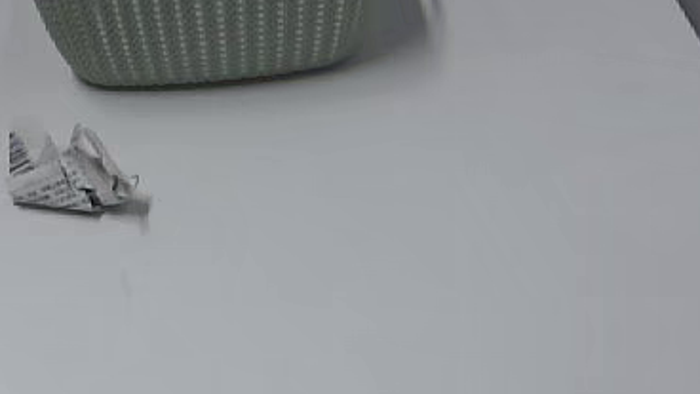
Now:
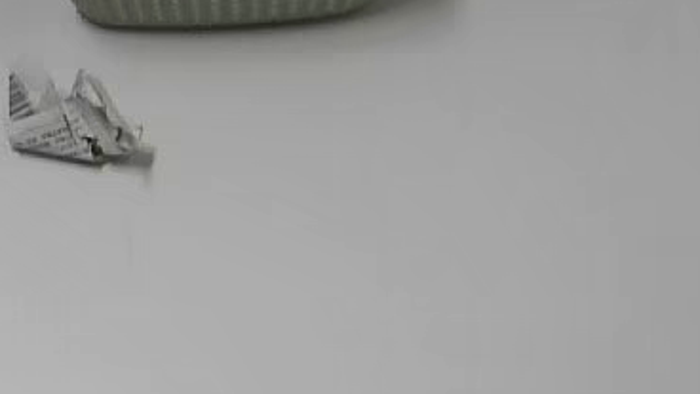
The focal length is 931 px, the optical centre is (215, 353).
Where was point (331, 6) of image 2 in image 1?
[316, 59]
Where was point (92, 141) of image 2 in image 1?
[90, 192]
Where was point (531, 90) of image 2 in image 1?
[511, 128]
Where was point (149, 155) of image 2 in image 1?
[145, 203]
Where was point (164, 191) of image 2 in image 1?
[161, 235]
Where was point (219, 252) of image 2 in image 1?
[215, 290]
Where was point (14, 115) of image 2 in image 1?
[14, 171]
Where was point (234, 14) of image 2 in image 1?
[224, 70]
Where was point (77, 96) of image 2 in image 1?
[74, 149]
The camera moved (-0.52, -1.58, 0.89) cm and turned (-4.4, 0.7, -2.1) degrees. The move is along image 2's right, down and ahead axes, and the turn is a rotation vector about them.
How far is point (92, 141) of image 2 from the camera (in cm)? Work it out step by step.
In image 1: (90, 192)
Lens distortion: small
With the camera's turn undone = (90, 192) rotated by (4.4, -0.7, 2.1) degrees = (84, 112)
Shift in y = 112 - 141 = -29 px
Pixels from centre = 112 - 353 = -241 px
Depth = (focal length * move down - pixels from centre * move ahead) / shift = (931 * (-1.58) - (-241) * 0.89) / (-29) = (-1470.98 - (-214.49)) / (-29) = -1256.49 / (-29) = 43.3 cm
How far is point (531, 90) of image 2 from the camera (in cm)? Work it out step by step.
In image 1: (511, 128)
Lens distortion: small
With the camera's turn undone = (511, 128) rotated by (4.4, -0.7, 2.1) degrees = (514, 63)
Shift in y = 63 - 90 = -27 px
Pixels from centre = 63 - 353 = -290 px
Depth = (focal length * move down - pixels from centre * move ahead) / shift = (931 * (-1.58) - (-290) * 0.89) / (-27) = (-1470.98 - (-258.1)) / (-27) = -1212.88 / (-27) = 44.9 cm
